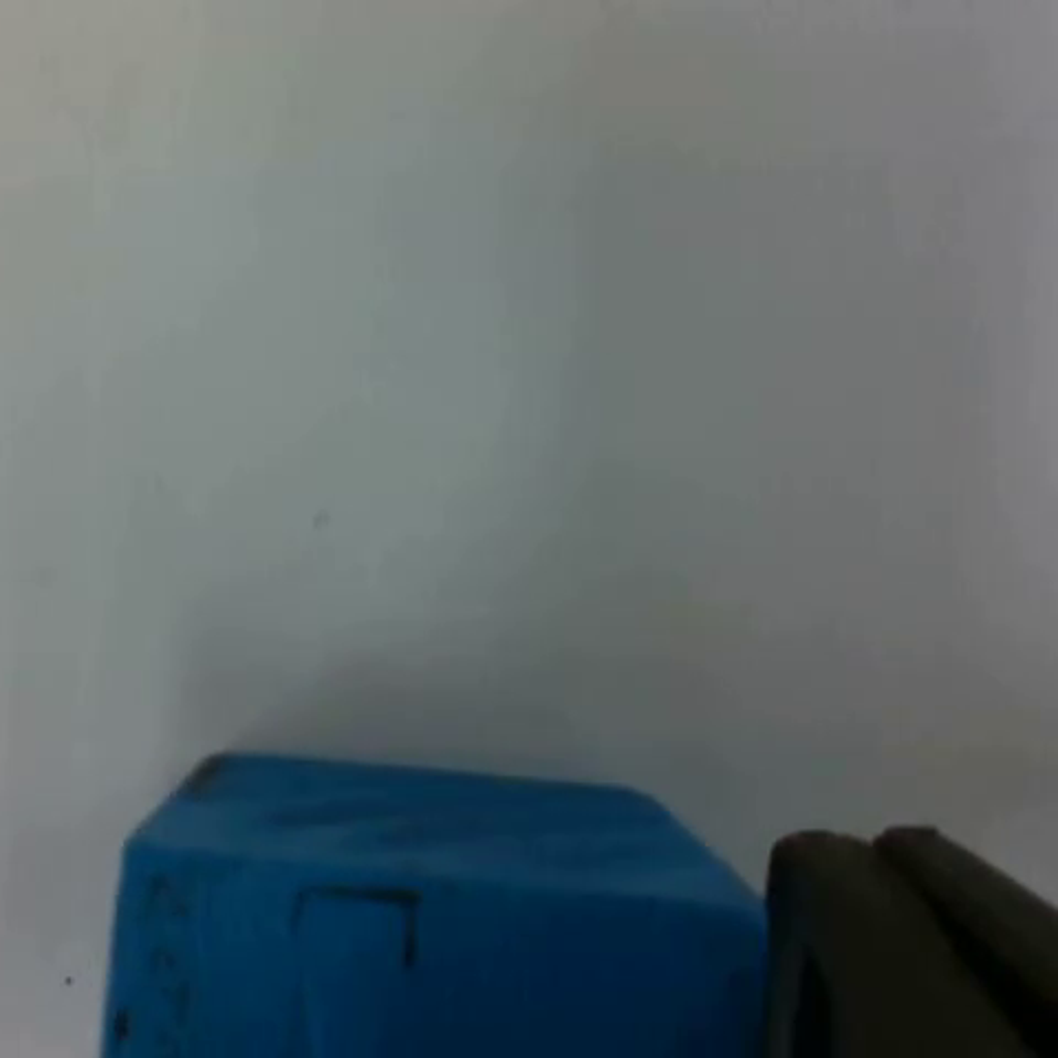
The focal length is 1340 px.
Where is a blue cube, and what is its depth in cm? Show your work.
Location: (320, 909)
Edge pixels: (117, 907), (761, 907)
Span in pixels = 761 - 117 = 644 px
Real span ≈ 4.8 cm
Depth = focal length · real span / span in pixels = 1340 · 4.8 / 644 = 10.0 cm
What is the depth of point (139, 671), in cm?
15.6
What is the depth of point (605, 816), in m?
0.135
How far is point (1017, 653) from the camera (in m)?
0.149
